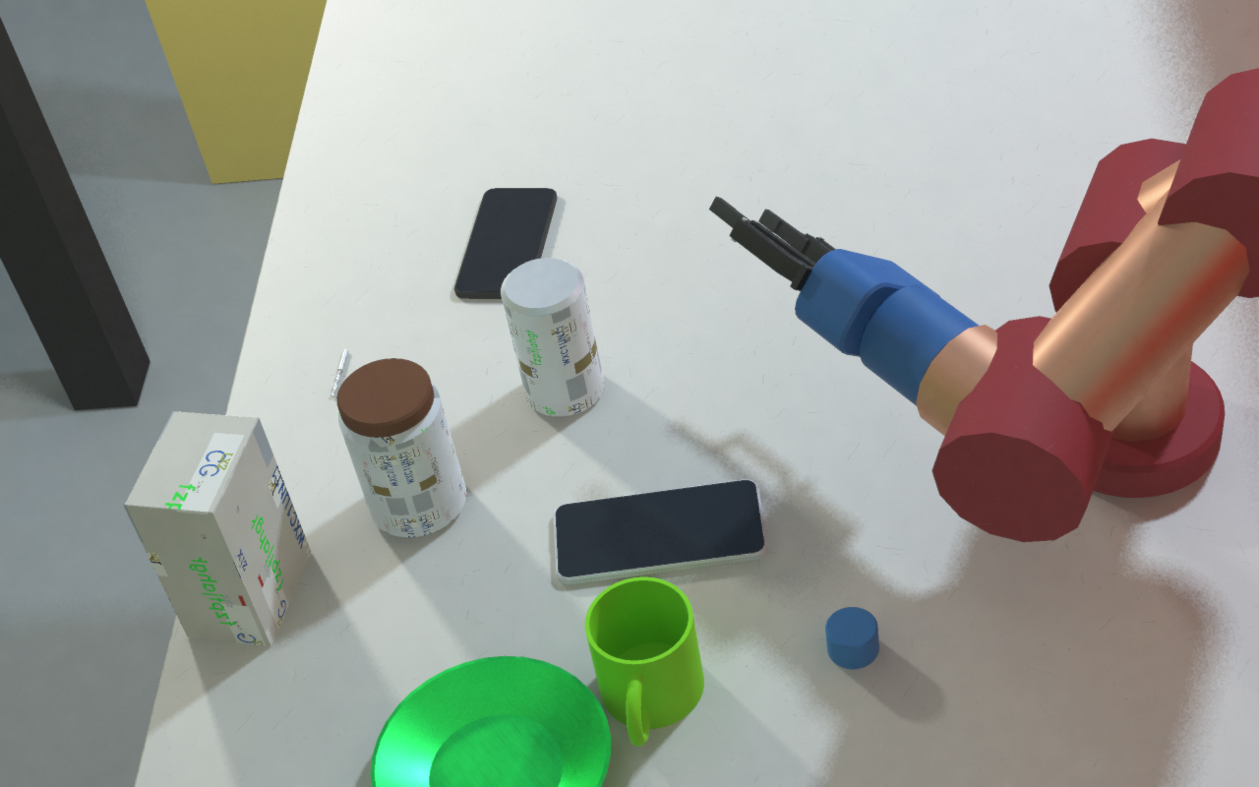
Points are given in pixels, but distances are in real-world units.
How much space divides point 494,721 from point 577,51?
806mm

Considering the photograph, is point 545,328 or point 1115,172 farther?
point 545,328

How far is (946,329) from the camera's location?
1.307m

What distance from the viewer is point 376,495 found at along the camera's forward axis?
1452 millimetres

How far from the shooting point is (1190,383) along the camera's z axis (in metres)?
1.445

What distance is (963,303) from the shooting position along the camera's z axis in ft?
5.210

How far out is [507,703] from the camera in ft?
4.443

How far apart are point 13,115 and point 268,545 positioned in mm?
1330

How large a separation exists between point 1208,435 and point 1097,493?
3.58 inches

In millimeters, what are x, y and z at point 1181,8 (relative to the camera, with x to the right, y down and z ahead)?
(531, -370, 1832)

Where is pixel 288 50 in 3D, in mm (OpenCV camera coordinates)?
(-546, -549, 3051)

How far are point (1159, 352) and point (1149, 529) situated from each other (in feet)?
0.676

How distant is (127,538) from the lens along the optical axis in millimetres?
2705

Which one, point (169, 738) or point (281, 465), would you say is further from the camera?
point (281, 465)

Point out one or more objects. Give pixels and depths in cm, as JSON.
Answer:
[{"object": "mug", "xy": [642, 635], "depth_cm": 137.2}, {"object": "jar", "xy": [400, 447], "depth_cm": 140.8}]

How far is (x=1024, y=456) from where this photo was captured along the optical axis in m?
1.223

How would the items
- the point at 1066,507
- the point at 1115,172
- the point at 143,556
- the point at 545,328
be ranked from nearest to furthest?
the point at 1066,507, the point at 1115,172, the point at 545,328, the point at 143,556

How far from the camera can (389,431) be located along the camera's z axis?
139.9 cm
